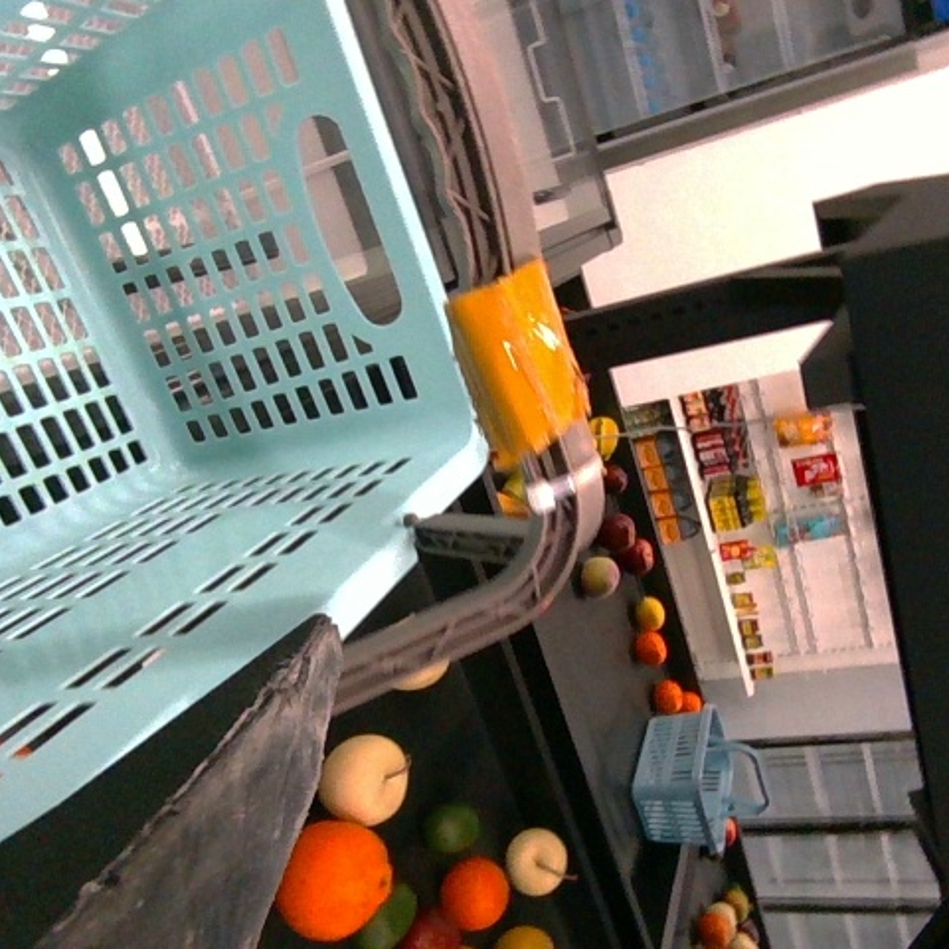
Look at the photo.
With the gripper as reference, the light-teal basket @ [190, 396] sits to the left.
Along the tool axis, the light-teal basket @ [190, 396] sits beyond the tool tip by 333 mm.
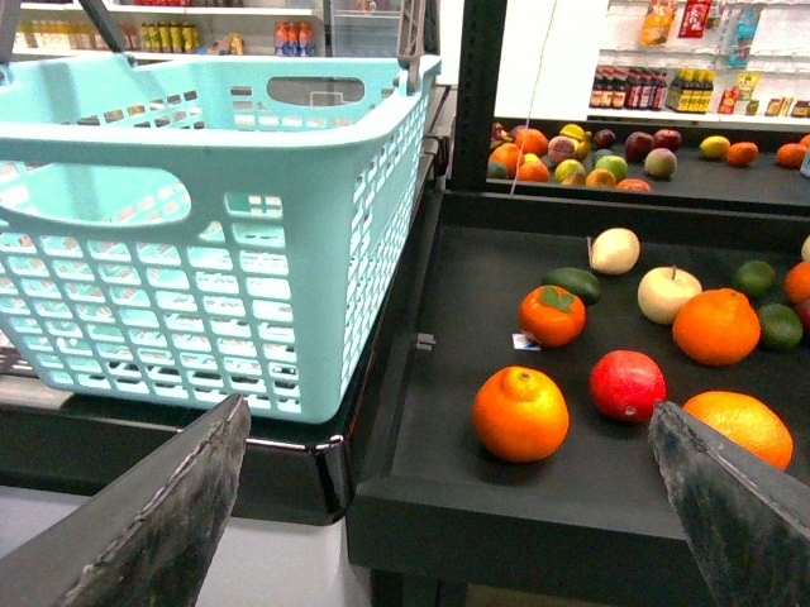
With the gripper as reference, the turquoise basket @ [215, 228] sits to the left.
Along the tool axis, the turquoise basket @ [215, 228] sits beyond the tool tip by 139 mm.
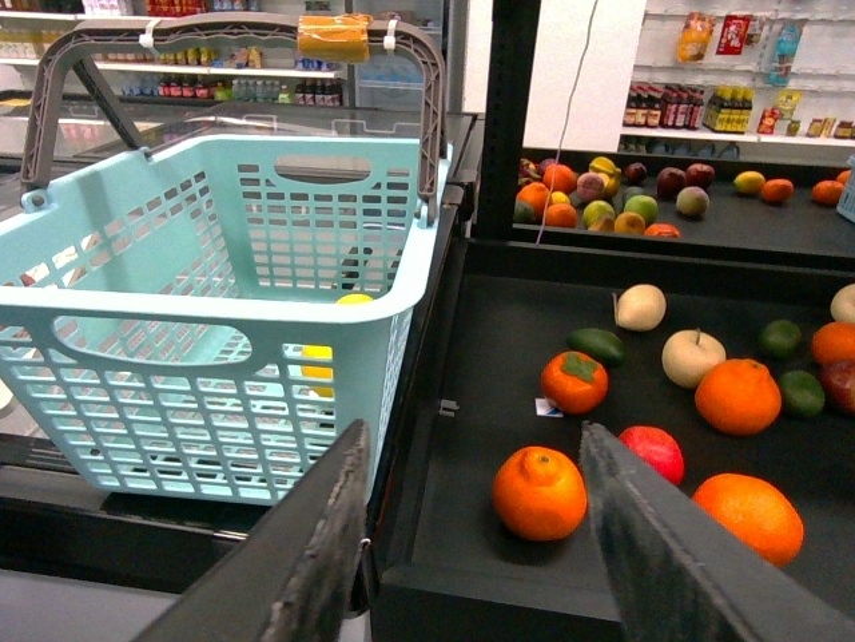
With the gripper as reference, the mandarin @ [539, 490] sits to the right.
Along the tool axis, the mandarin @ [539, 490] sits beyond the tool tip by 275 mm.
